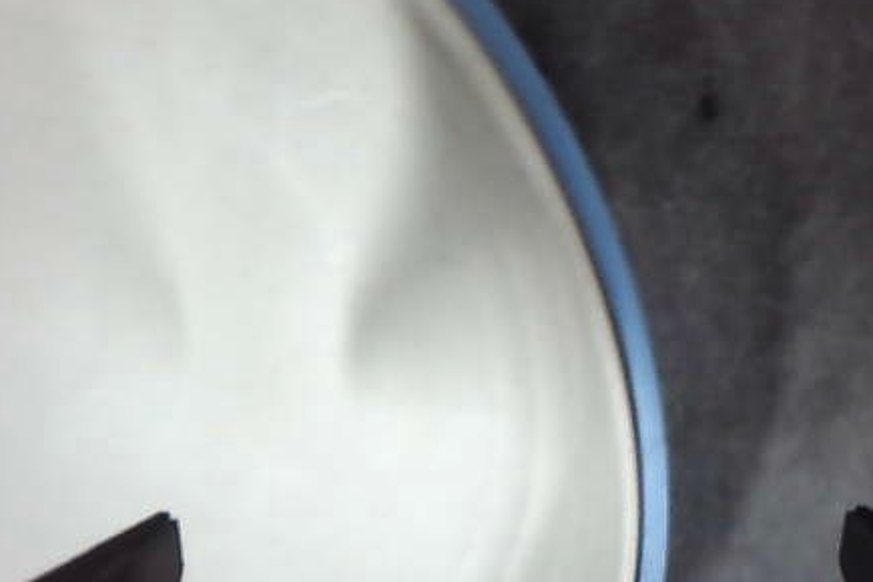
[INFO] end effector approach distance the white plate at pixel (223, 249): 4.2 cm
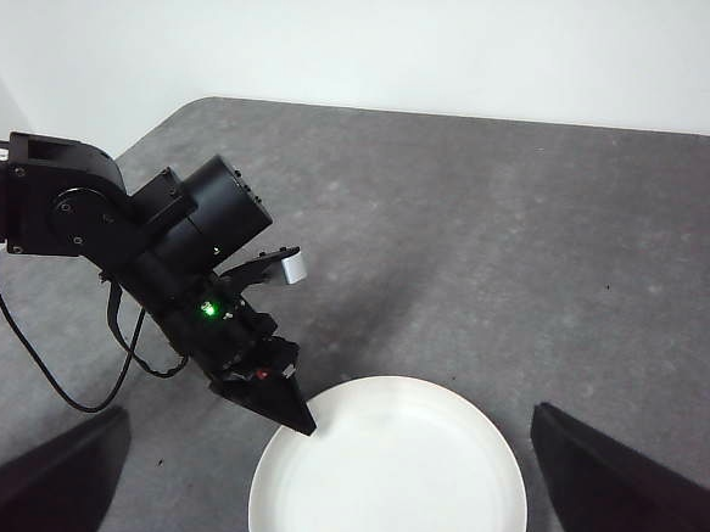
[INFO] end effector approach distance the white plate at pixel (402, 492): 24.7 cm
